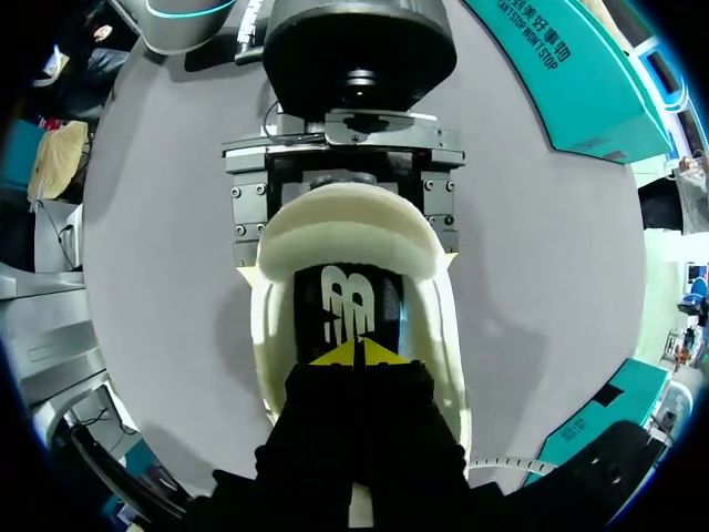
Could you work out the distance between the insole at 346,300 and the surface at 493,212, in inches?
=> 5.6
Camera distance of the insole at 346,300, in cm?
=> 12.5
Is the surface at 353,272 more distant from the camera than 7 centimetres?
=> yes
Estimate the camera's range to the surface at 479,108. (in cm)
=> 17.2
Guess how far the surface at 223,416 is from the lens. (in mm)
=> 160
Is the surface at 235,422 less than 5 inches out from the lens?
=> no
